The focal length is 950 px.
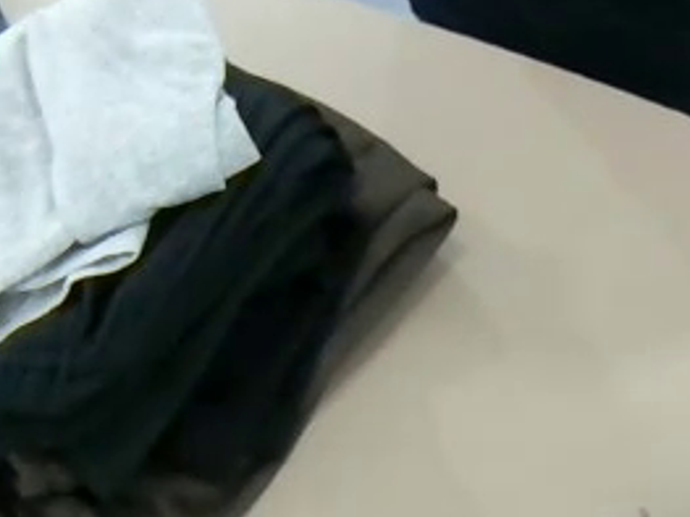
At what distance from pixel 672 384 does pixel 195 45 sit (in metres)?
0.29

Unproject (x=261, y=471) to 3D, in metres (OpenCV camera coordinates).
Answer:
(-0.044, 0.106, 0.476)

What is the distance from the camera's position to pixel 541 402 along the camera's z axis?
483 millimetres

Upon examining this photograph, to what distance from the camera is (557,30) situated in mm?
700

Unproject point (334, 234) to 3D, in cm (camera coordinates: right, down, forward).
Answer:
(-0.6, -1.2, 49.2)

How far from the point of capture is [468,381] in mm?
497

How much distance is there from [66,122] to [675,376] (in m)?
0.33

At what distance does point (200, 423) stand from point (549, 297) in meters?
0.20

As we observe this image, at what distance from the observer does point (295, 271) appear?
0.47 metres

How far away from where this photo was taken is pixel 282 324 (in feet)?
1.55

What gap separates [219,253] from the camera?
1.361ft

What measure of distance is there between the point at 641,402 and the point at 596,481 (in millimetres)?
50

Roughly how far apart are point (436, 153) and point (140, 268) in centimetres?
24.9

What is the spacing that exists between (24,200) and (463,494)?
253 millimetres

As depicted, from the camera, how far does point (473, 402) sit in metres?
0.49

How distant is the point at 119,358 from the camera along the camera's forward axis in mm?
381

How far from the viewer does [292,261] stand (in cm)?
46.8

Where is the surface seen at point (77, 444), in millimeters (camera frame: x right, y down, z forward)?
(-116, 76, 395)
